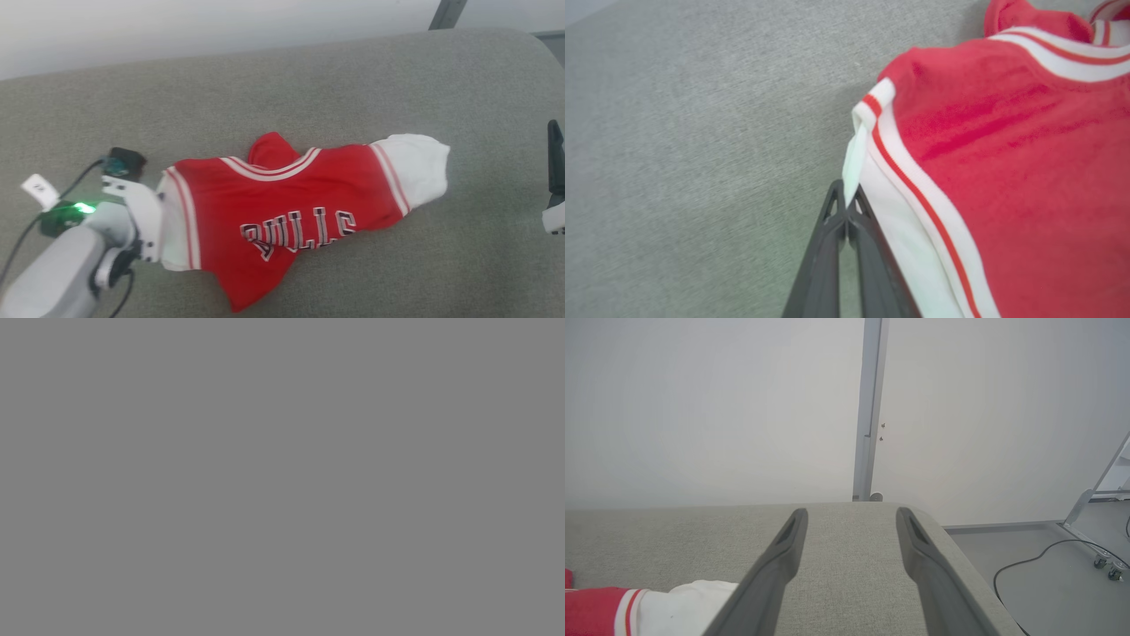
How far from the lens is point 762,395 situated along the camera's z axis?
18.54 inches

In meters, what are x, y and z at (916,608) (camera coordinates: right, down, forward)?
(0.088, 0.166, 0.270)

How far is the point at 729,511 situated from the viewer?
431mm

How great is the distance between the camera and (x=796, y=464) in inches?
21.77

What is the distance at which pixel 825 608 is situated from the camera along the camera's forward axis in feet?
0.88

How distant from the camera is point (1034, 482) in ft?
2.50

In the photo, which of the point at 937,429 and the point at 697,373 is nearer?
the point at 697,373

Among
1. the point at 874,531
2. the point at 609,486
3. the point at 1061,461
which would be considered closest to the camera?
the point at 874,531

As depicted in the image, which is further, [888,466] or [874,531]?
[888,466]

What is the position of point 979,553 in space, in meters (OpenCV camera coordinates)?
(0.487, 0.282, 0.784)

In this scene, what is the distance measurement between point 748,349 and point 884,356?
0.30 meters

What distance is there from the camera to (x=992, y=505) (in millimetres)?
786

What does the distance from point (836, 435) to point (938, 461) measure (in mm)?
346

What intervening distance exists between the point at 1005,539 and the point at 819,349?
95.3 centimetres

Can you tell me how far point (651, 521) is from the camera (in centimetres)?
38.2

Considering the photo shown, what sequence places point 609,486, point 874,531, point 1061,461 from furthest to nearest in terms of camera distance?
point 1061,461, point 609,486, point 874,531

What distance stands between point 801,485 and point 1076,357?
85.9 centimetres

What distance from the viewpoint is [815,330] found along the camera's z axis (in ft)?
1.42

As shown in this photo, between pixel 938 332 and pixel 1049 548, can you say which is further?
pixel 1049 548

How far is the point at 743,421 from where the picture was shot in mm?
488

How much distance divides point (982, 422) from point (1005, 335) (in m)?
0.22

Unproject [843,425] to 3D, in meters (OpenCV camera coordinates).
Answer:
(-0.008, -0.123, 0.523)

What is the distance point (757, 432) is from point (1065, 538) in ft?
4.01
